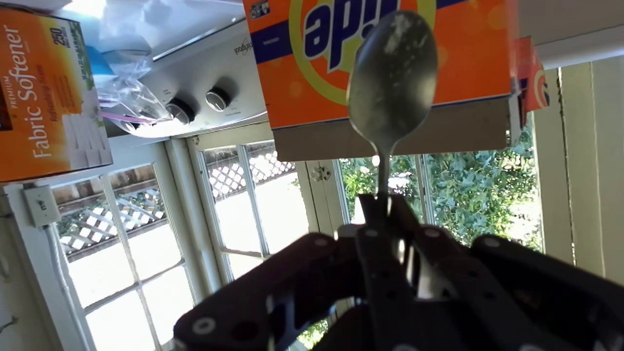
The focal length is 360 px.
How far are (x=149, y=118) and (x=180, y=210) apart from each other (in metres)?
1.14

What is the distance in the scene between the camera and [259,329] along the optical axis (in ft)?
0.28

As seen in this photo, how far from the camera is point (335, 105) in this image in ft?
1.04

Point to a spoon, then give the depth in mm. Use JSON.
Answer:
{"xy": [393, 78], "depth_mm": 141}

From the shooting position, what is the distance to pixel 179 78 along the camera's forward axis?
2.580 feet

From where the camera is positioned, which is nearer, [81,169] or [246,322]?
[246,322]

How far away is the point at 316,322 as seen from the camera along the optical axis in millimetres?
119

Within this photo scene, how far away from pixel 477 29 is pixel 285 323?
0.23 metres

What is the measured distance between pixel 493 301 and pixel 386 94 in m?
0.09

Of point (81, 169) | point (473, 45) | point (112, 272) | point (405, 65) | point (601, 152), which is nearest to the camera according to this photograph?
point (405, 65)

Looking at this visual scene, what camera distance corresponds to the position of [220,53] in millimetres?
683

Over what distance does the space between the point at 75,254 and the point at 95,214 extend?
0.24m

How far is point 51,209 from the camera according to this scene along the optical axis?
1.14 meters

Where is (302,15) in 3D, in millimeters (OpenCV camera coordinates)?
(-11, -141, 314)

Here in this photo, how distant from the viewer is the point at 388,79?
14.2cm

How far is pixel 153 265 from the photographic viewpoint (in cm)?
211.2

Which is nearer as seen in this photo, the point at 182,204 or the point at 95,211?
the point at 182,204

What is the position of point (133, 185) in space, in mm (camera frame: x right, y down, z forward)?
(-1038, 50, 2048)
